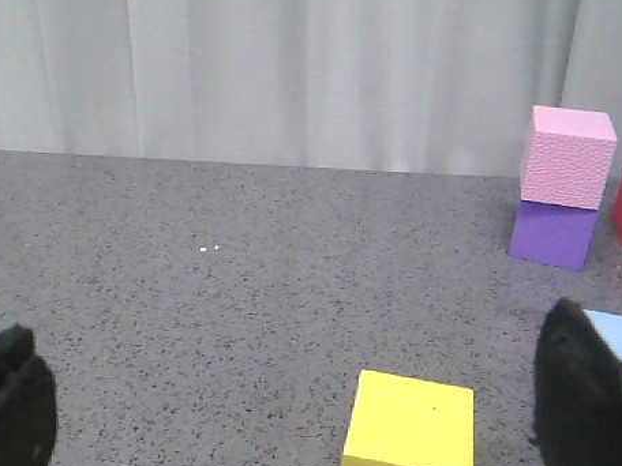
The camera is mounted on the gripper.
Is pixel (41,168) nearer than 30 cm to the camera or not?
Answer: No.
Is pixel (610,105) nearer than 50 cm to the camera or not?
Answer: No.
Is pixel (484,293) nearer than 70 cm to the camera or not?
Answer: Yes.
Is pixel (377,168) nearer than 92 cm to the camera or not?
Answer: Yes.
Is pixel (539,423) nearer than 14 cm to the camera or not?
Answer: Yes.
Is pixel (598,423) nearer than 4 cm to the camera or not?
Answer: No.
